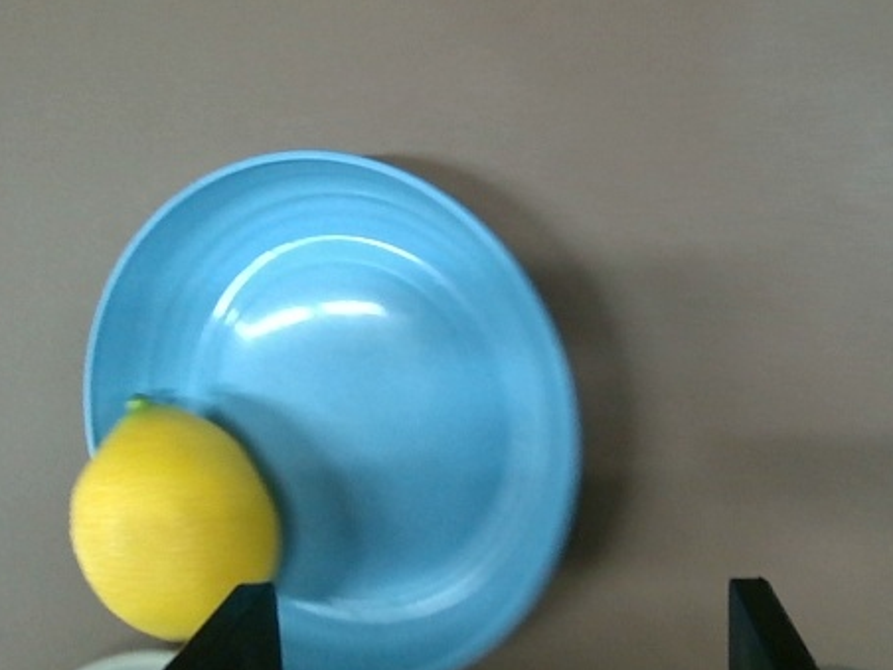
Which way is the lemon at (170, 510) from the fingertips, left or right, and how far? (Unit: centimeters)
12.0 centimeters to the left

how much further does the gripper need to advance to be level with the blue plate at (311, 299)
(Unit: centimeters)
12.4 centimeters

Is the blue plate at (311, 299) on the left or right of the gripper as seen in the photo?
left

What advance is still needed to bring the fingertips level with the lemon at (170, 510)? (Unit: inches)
3.7 inches

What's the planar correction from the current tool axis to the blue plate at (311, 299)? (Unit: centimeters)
7.8 centimeters to the left, 5.0 centimeters up

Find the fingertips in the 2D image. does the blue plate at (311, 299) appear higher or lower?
higher

